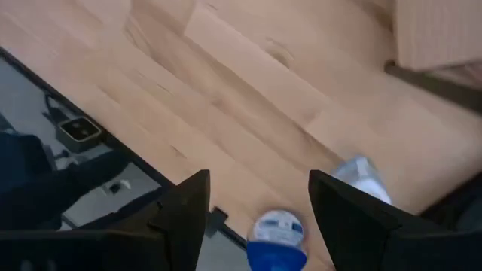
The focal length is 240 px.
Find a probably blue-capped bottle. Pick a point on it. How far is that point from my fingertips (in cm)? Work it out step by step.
Where the fingertips would meet: at (262, 179), depth: about 10.9 cm
Probably blue-capped bottle: at (276, 254), depth: about 26.7 cm
Ahead = object depth - fingertip depth = 26.7 - 10.9 = 15.8 cm
Right of the fingertips: about 3.1 cm
Down from the fingertips: about 11.0 cm
Straight-line distance = sqrt(ahead^2 + right^2 + down^2) = sqrt(15.8^2 + 3.1^2 + 11.0^2) = 19.5 cm
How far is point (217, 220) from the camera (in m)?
0.37
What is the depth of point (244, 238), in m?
0.38
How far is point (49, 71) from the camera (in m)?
0.39
